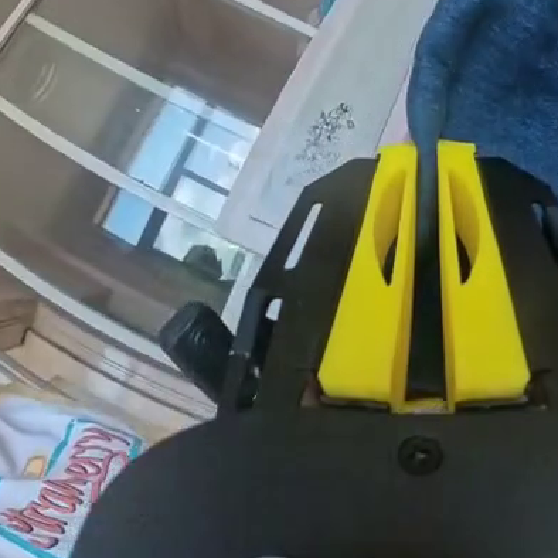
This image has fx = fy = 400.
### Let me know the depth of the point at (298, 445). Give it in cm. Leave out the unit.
6

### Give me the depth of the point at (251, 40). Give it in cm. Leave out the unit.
170

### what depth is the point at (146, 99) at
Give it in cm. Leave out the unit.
170

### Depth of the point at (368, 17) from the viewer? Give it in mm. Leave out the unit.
1529

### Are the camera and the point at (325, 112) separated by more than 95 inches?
No.

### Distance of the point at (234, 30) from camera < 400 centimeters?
Yes.

